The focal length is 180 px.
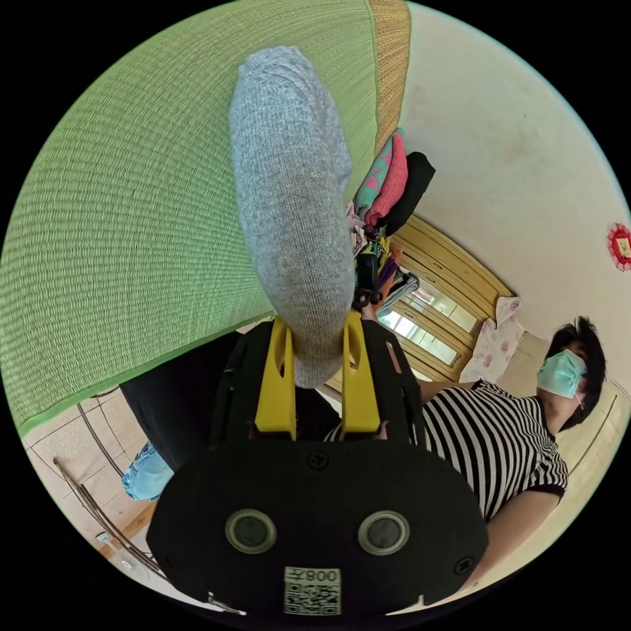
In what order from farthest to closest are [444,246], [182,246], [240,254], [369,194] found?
1. [444,246]
2. [369,194]
3. [240,254]
4. [182,246]

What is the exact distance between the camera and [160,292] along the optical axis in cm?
12.4

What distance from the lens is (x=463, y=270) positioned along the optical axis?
1.025 metres

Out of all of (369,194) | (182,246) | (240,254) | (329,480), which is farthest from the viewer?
(369,194)

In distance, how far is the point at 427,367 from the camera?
1285 mm

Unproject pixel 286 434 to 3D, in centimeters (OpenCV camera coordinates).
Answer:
(-1.2, 4.2, 6.2)

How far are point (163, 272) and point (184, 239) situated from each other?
32 mm

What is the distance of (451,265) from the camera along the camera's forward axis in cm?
103.3

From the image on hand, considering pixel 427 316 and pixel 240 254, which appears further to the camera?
pixel 427 316

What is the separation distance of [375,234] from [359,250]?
0.606ft

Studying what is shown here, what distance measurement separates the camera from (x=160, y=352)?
0.150m

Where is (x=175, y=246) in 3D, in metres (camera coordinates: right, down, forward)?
(-0.117, -0.062, 0.117)

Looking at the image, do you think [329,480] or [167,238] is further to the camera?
[167,238]

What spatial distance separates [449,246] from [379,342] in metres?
1.352

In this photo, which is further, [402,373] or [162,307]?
[162,307]

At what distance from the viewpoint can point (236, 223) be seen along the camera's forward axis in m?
0.168

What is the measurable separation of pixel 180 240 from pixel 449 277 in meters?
1.396

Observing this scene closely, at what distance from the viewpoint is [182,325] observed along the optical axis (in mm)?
169

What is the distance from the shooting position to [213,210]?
13.1 centimetres

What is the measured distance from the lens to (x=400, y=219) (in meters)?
0.546

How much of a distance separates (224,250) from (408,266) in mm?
1180

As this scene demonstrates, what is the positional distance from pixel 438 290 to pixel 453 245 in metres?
0.338

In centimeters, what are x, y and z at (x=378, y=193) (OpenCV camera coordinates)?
(19.6, -42.0, 50.2)
